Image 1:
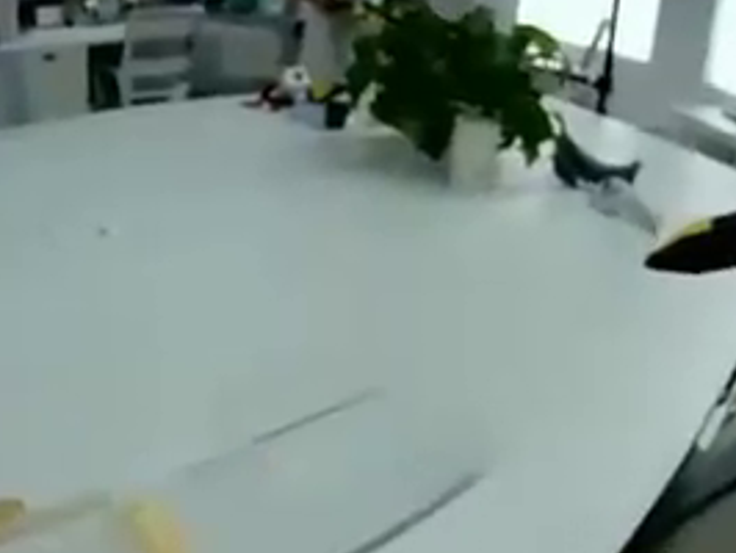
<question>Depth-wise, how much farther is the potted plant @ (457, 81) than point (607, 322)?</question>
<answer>The potted plant @ (457, 81) sits 0.255 m further back.</answer>
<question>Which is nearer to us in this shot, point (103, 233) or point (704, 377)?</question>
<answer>Point (704, 377) is nearer.</answer>
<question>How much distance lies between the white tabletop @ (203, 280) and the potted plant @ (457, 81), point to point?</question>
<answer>I get 0.522 m.</answer>
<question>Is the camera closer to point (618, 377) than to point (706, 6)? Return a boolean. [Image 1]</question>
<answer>True</answer>
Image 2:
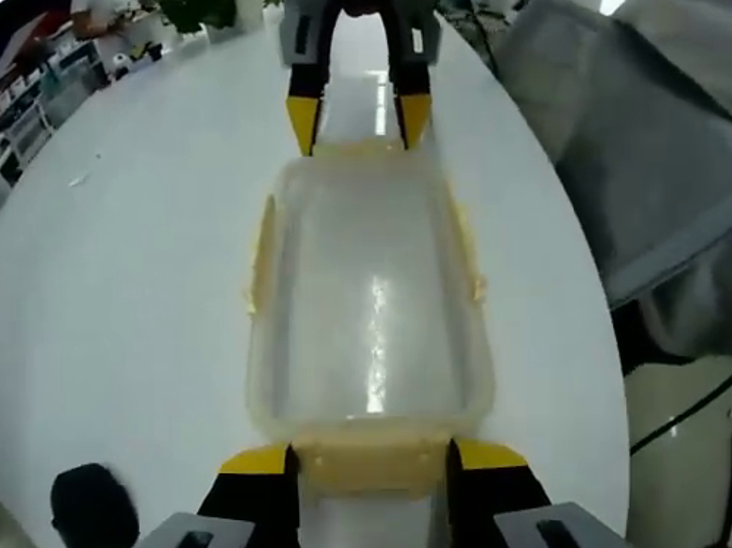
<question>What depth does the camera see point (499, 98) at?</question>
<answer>Maybe 0.317 m.</answer>
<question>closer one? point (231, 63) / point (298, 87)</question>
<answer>Point (298, 87) is nearer.</answer>
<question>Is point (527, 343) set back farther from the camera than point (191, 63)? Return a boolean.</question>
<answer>False</answer>
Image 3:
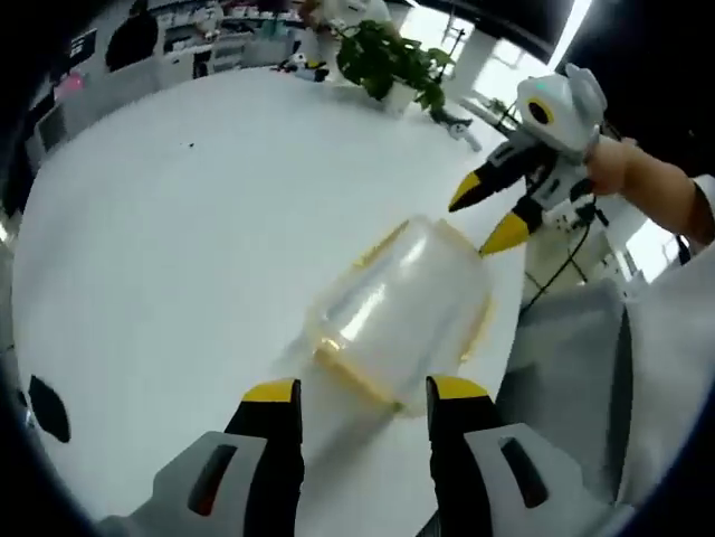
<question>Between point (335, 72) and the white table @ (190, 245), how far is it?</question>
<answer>It comes to 0.884 m.</answer>
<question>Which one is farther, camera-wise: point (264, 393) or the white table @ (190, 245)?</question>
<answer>The white table @ (190, 245) is the farther one.</answer>
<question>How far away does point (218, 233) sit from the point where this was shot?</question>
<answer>Around 0.225 m.</answer>
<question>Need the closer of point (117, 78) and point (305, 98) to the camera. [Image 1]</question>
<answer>Point (305, 98), by the look of it.</answer>
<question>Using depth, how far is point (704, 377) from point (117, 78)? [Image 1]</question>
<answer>Close to 3.014 m.</answer>
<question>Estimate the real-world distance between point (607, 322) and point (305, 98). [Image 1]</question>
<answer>~0.876 m</answer>
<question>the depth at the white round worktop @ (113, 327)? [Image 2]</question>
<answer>0.178 m or so.</answer>
